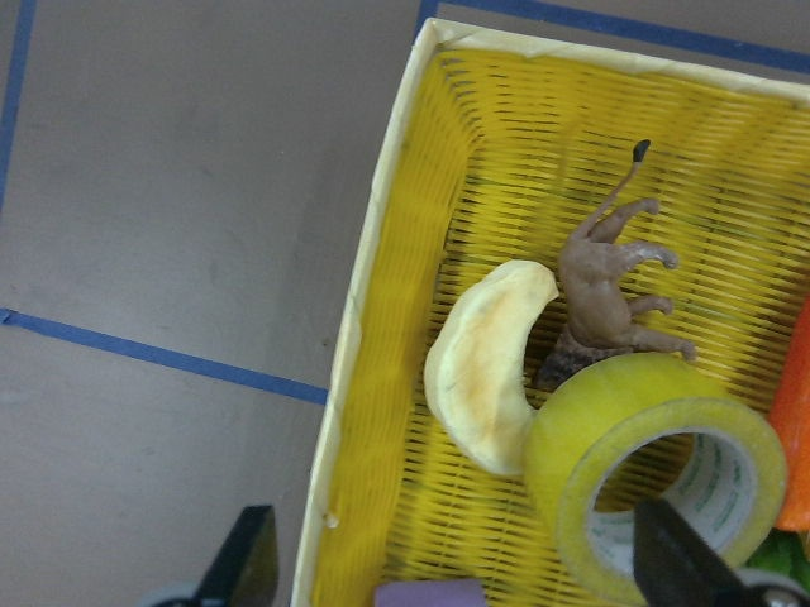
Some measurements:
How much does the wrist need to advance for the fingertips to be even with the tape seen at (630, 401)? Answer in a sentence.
The axial distance from the jaws to the tape seen at (630, 401) is 9.4 cm.
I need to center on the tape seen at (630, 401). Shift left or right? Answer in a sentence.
The side of the gripper that the tape seen at (630, 401) is on is the right.
